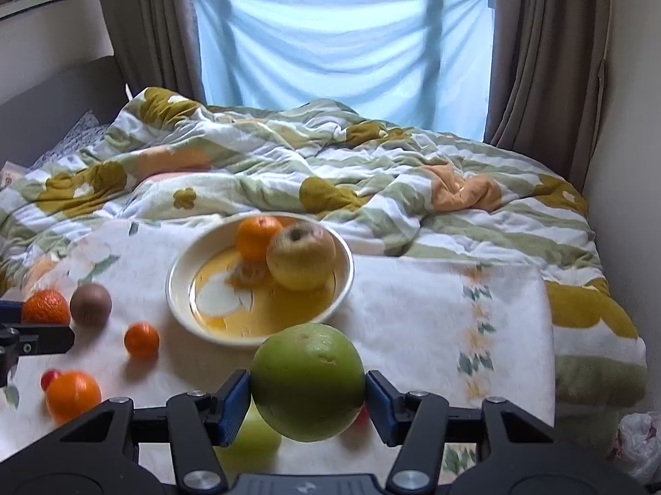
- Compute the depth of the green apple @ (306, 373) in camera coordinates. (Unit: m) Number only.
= 0.12
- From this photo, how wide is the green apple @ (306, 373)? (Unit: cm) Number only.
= 4
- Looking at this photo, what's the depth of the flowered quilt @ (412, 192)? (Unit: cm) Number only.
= 76
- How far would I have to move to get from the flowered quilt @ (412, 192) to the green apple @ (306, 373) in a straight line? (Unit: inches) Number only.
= 29
